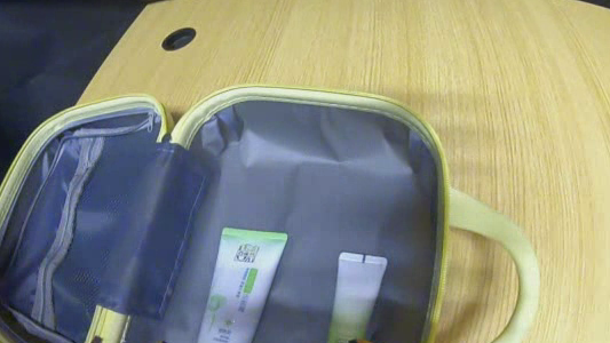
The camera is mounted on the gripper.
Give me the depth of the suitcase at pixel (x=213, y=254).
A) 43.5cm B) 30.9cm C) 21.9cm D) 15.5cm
B) 30.9cm
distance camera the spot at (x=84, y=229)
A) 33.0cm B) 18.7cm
A) 33.0cm
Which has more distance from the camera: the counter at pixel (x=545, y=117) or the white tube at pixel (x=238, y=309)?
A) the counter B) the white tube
A) the counter
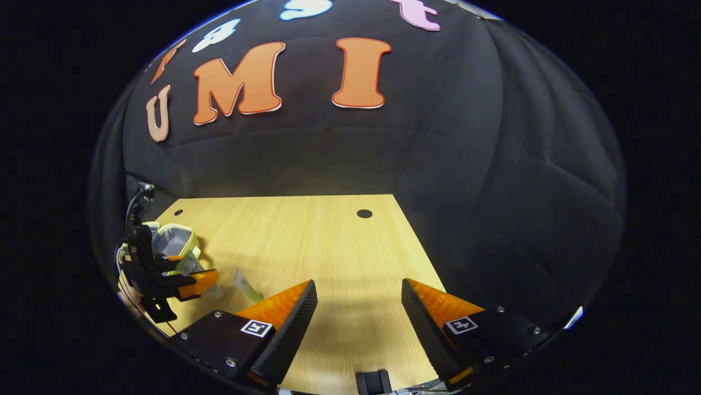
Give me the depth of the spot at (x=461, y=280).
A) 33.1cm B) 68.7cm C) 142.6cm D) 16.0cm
B) 68.7cm
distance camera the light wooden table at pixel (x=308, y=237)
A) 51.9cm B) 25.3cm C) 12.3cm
A) 51.9cm
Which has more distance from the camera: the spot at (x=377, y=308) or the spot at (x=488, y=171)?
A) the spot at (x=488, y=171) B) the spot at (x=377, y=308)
A) the spot at (x=488, y=171)
